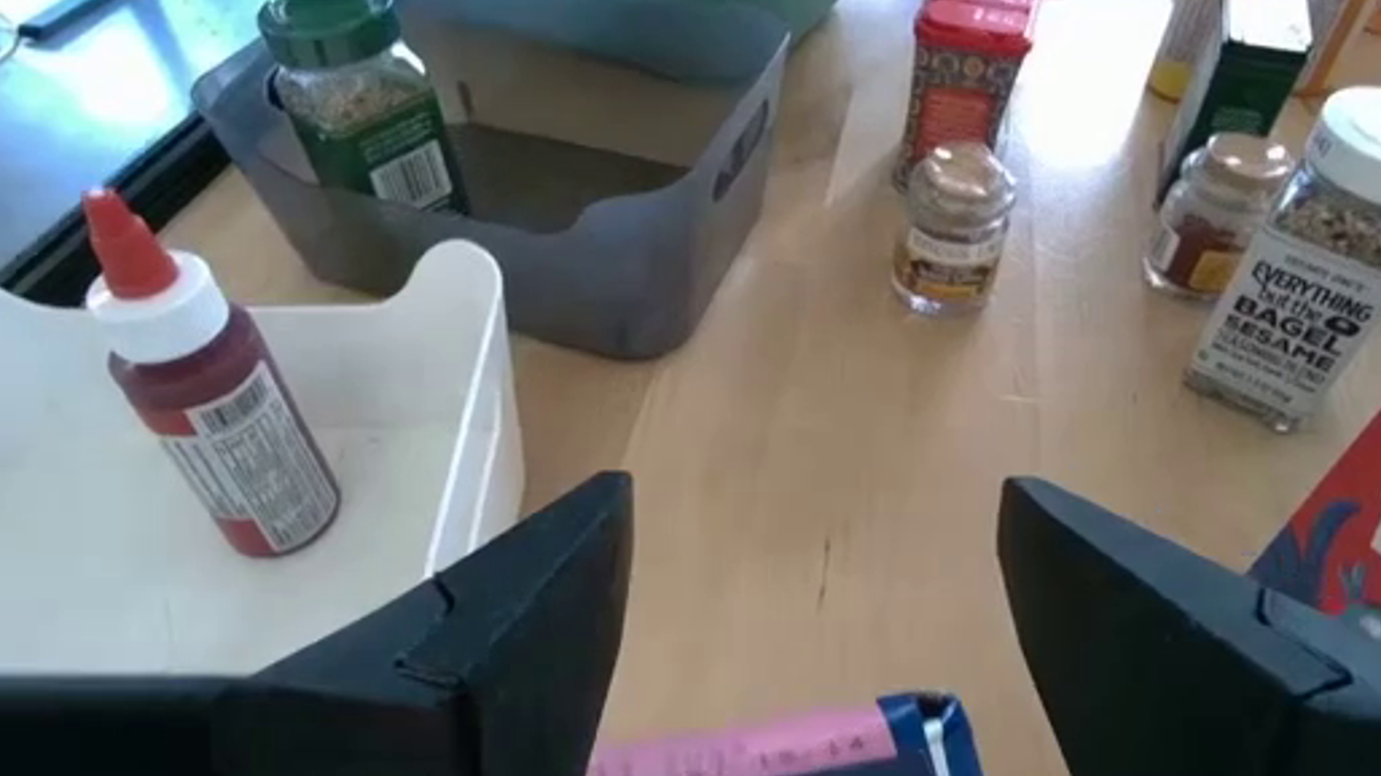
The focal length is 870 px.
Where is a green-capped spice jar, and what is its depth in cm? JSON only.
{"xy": [358, 98], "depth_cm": 30.1}
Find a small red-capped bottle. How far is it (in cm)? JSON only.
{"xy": [197, 377], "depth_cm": 21.7}
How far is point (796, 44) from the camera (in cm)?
50.0
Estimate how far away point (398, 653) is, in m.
0.062
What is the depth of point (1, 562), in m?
0.269
